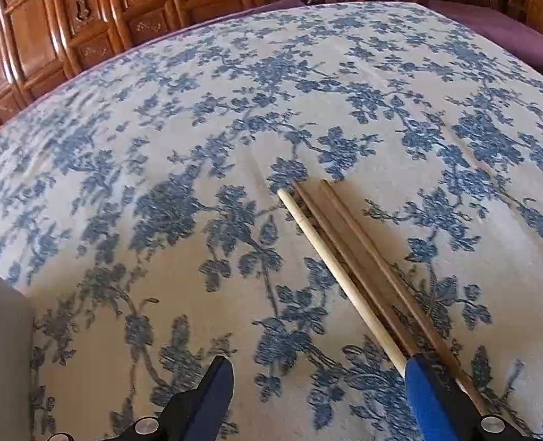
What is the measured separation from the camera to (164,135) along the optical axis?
264mm

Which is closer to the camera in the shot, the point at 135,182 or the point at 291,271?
the point at 291,271

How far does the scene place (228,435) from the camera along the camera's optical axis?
111 mm

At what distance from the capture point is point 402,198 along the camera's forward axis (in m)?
0.174

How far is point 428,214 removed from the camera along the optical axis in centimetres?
16.4

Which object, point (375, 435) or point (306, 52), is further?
point (306, 52)

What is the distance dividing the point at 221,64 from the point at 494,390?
0.391 meters

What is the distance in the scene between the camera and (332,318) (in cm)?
13.6

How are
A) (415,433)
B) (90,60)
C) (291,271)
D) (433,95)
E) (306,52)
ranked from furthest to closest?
(90,60), (306,52), (433,95), (291,271), (415,433)

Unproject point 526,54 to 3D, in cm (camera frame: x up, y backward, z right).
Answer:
(48.7, -58.8, 63.1)

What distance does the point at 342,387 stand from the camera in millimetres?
116

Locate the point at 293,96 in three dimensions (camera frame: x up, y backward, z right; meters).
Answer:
(0.107, -0.266, 0.015)

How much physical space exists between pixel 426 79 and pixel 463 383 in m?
0.269

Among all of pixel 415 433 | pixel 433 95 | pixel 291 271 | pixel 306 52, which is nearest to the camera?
pixel 415 433

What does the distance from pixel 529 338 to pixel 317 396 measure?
0.338ft

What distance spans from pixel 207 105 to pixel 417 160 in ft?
0.601

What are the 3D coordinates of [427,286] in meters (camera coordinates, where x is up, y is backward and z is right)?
(-0.029, -0.137, 0.072)

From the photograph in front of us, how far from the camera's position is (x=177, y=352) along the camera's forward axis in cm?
13.9

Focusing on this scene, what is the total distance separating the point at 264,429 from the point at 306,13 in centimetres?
56.7

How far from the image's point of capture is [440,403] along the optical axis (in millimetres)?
72

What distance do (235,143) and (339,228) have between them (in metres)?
0.109

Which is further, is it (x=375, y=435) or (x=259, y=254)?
(x=259, y=254)

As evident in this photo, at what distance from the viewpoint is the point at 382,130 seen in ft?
0.713
